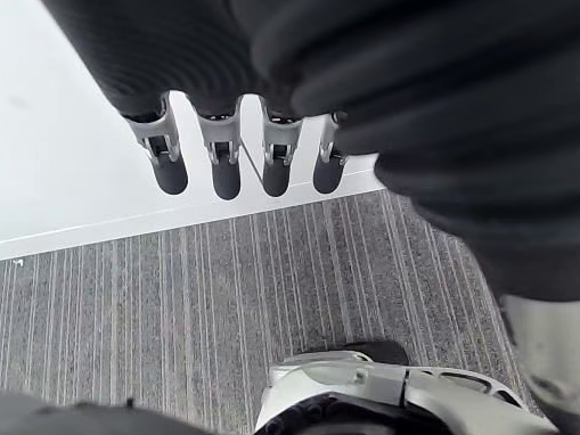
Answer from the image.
[request] distance from camera to the point at (136, 107)?
1. 100 millimeters
2. 48 millimeters
[reply] 1
[request] distance camera the point at (14, 390)
1. 154 millimeters
2. 632 millimeters
3. 312 millimeters
[reply] 2
[request] In this picture, how far from the camera is the point at (560, 148)?
1. 54 millimeters
2. 27 millimeters
[reply] 1
[request] Checking: how far is the point at (173, 244) from my camera right now?
1. 344 millimeters
2. 668 millimeters
[reply] 2
[request] In three-dimensional space, how far apart are the point at (136, 107) and the point at (500, 356)?
1. 319 millimeters
2. 612 millimeters
3. 166 millimeters
[reply] 2
[request] How far away does the point at (395, 374) sit from the point where this was shot?
1. 43 millimeters
2. 170 millimeters
3. 86 millimeters
[reply] 3
[request] Report the depth value at the point at (500, 356).
1. 523 millimeters
2. 761 millimeters
[reply] 1
